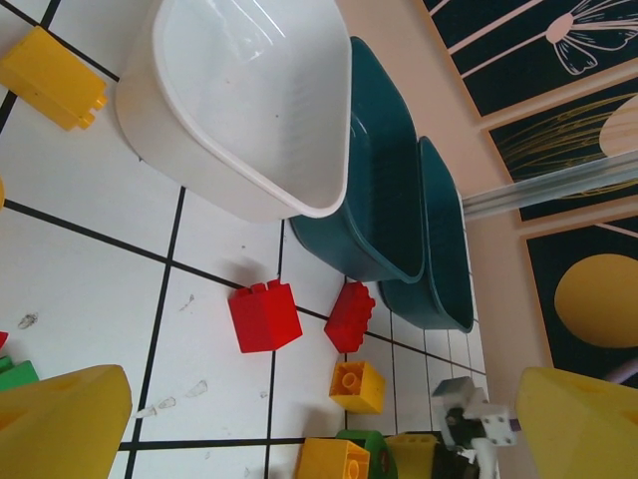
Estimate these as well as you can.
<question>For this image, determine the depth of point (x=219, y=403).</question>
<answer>246 mm</answer>
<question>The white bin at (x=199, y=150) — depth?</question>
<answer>210 mm</answer>
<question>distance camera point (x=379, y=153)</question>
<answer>506 mm</answer>
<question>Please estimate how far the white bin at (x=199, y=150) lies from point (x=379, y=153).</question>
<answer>334 mm</answer>
